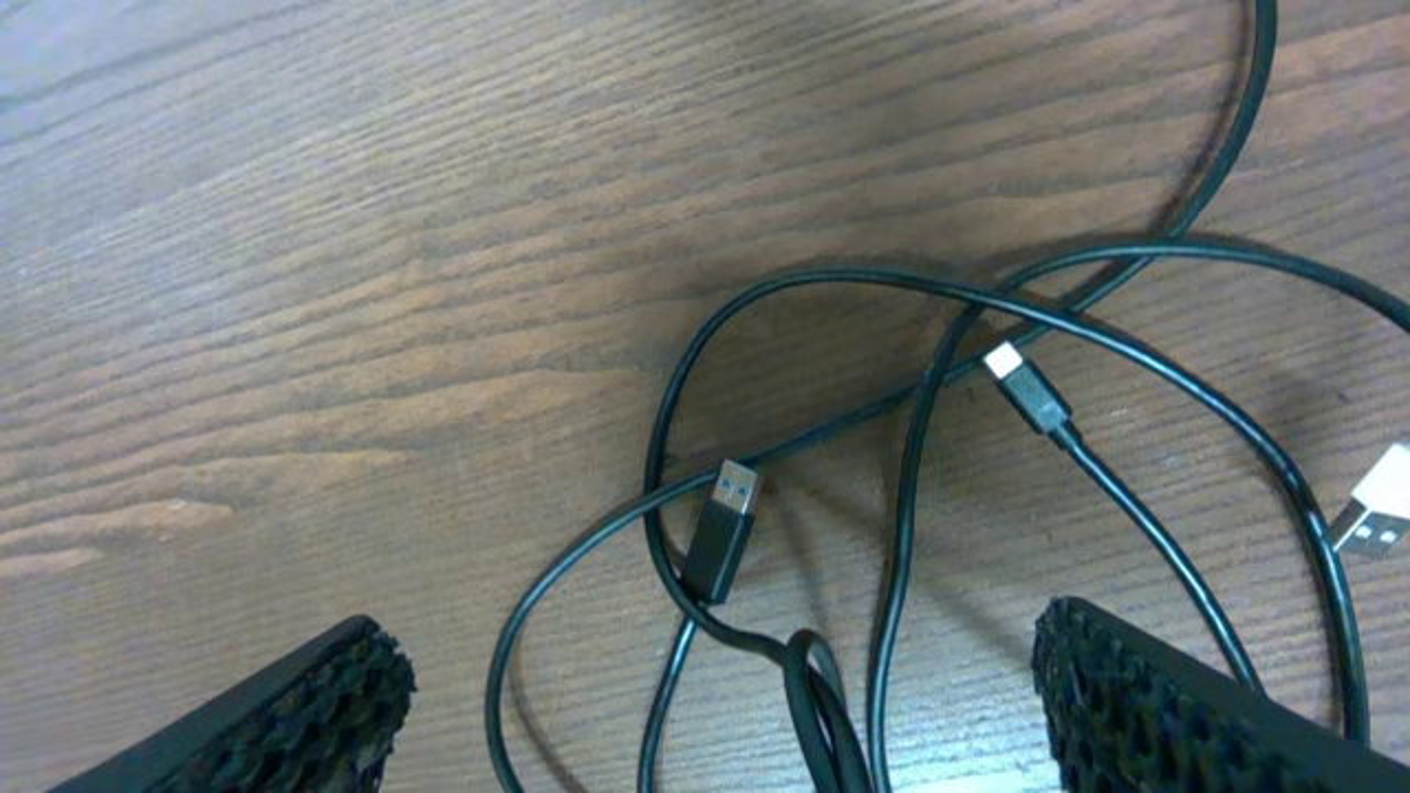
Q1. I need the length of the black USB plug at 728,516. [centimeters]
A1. 3.9

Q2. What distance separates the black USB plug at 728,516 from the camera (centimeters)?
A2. 19.8

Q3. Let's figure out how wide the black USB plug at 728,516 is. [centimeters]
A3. 1.5

